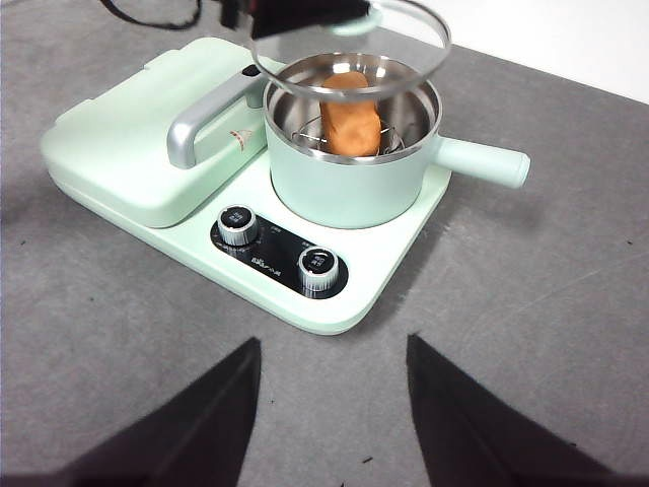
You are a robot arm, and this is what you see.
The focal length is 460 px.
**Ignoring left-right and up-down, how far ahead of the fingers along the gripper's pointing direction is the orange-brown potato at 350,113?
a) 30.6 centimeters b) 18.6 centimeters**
a

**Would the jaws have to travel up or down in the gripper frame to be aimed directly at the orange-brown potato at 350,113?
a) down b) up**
b

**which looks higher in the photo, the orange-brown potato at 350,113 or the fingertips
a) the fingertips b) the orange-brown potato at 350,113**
b

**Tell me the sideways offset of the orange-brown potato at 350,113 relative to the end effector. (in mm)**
right by 15 millimeters

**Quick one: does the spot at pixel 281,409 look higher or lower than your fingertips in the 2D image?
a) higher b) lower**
b

